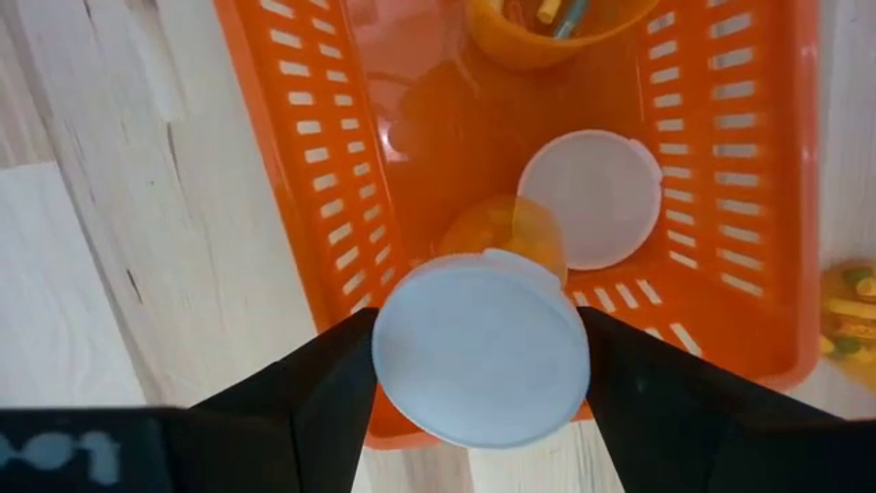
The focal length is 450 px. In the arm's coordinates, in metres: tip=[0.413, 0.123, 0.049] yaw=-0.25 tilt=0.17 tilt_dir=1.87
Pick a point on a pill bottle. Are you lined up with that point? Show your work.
Pill bottle: pixel (478, 348)
Spot straight below the gripper: (482, 327)
Error right in the picture ≈ -0.001 m
Error up in the picture ≈ 0.008 m, ignoring height (the point only appears below the landing spot because of the viewpoint)
Picture right, in the arm's axes = (cos(yaw), sin(yaw)) = (cos(-0.25), sin(-0.25)) = (0.969, -0.247)
Picture up, in the arm's axes = (-sin(yaw), cos(yaw)) = (0.247, 0.969)
Move = error right × picture right + error up × picture up = -0.001 × (0.969, -0.247) + 0.008 × (0.247, 0.969) = (0.001, 0.008) m
New position = tip + move = (0.413, 0.123) + (0.001, 0.008) = (0.414, 0.131) m
Length of the move = √(0.001² + 0.008²) = 0.008 m
Lined up (within 0.02 m)? 0.008 < 0.02, so yes
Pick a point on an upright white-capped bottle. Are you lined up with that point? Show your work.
Upright white-capped bottle: pixel (589, 199)
Spot straight below the gripper: (482, 327)
Error right in the picture ≈ 0.033 m
Error up in the picture ≈ 0.028 m
Picture right, in the arm's axes = (cos(yaw), sin(yaw)) = (cos(-0.25), sin(-0.25)) = (0.969, -0.247)
Picture up, in the arm's axes = (-sin(yaw), cos(yaw)) = (0.247, 0.969)
Move = error right × picture right + error up × picture up = 0.033 × (0.969, -0.247) + 0.028 × (0.247, 0.969) = (0.039, 0.019) m
New position = tip + move = (0.413, 0.123) + (0.039, 0.019) = (0.452, 0.142) m
Length of the move = √(0.039² + 0.019²) = 0.043 m
Lined up (within 0.02 m)? 0.043 ≥ 0.02, so no
